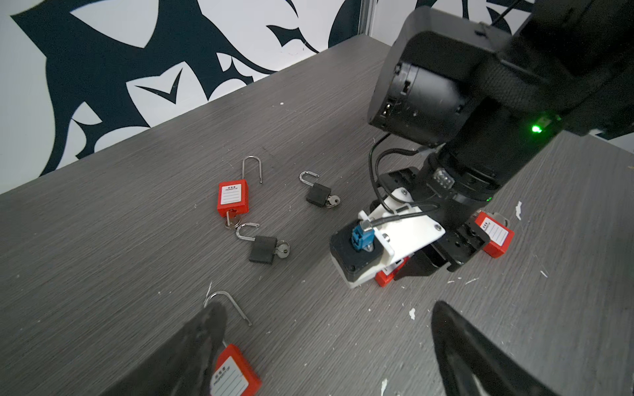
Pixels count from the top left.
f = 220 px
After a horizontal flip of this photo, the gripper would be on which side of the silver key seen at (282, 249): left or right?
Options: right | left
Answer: left
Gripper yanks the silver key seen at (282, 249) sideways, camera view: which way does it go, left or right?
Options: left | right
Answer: right
